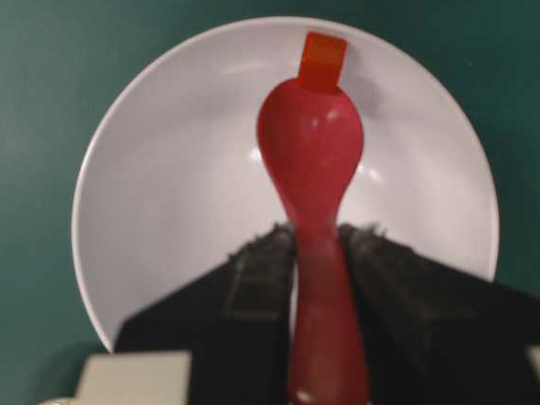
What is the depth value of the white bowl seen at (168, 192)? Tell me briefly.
The z-distance from the camera to the white bowl seen at (168, 192) is 269 mm.

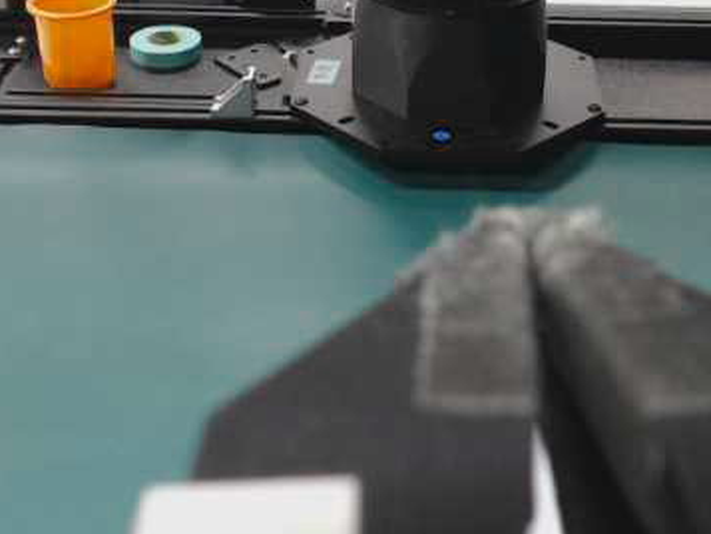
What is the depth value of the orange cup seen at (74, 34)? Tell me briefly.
The z-distance from the camera to the orange cup seen at (74, 34) is 860 mm.

